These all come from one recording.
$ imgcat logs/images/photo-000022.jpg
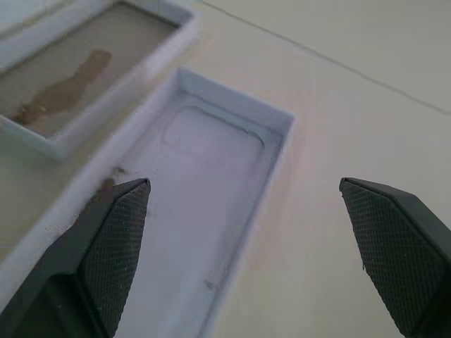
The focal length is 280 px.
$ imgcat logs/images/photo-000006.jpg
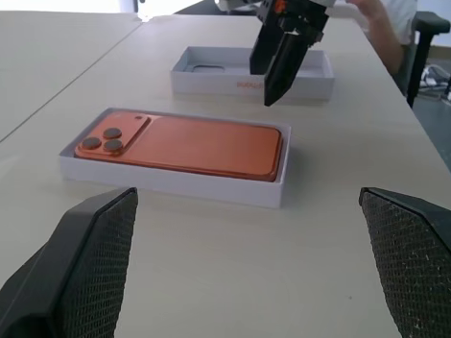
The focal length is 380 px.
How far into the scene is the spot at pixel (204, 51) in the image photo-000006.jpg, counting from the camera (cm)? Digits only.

47.6

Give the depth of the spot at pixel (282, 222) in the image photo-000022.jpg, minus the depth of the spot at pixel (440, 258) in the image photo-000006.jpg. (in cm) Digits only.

11.4

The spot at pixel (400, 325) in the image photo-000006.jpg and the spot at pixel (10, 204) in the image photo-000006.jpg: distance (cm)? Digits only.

27.7

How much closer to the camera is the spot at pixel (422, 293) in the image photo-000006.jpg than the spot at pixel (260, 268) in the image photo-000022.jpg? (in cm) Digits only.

8.9

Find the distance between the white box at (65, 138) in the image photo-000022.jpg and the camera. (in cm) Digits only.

18.1

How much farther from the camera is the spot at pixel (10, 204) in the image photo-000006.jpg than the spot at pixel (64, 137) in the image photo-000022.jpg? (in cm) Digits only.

9.8

